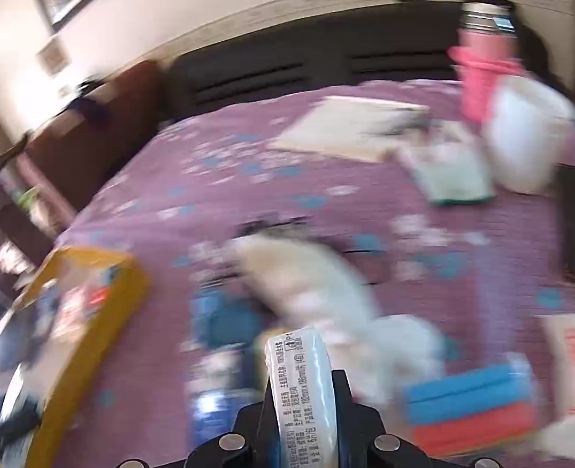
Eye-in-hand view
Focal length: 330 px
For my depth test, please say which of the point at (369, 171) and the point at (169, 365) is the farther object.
the point at (369, 171)
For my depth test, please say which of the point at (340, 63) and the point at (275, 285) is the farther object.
the point at (340, 63)
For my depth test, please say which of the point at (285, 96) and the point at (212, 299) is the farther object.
the point at (285, 96)
